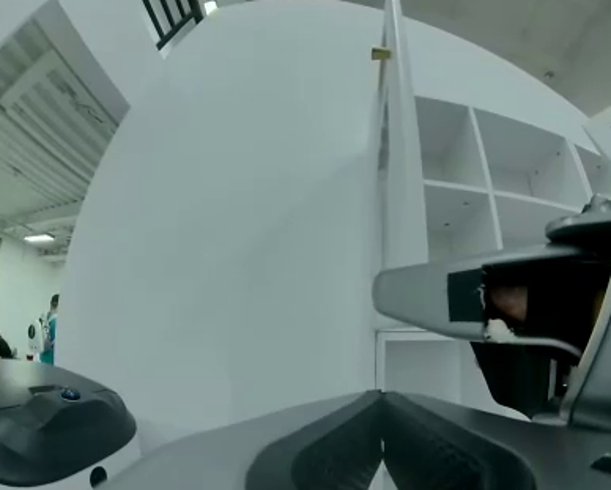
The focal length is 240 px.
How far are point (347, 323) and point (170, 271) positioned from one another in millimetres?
605

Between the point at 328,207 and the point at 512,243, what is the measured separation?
675 mm

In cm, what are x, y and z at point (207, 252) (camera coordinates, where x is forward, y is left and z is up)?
(79.5, 32.0, -2.1)

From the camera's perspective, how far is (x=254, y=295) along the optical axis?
717 mm

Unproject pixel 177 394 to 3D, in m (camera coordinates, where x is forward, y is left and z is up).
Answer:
(0.659, 0.426, -0.440)

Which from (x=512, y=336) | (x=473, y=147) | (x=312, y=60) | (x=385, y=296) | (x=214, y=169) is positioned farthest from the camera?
(x=312, y=60)

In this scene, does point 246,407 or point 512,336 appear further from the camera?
point 246,407

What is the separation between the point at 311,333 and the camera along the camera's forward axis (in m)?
0.65

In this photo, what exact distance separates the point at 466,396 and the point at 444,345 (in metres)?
0.17

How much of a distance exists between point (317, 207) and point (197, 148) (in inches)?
23.09

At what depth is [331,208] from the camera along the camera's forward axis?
76.4 centimetres

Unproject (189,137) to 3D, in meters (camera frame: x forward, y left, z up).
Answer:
(1.008, 0.507, 0.453)

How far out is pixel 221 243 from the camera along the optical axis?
0.80m

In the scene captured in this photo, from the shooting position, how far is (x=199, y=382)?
661 mm

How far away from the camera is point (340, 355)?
2.019 feet

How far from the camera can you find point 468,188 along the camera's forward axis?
1.504ft

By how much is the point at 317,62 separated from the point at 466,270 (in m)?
1.35

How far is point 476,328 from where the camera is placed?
0.214 feet

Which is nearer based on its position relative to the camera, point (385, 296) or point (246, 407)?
point (385, 296)

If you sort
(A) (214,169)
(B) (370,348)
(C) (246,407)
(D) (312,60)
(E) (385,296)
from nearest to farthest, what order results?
(E) (385,296), (B) (370,348), (C) (246,407), (A) (214,169), (D) (312,60)

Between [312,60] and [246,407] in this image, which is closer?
[246,407]

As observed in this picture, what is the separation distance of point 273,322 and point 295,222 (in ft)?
1.01

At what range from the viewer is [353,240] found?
71.6cm
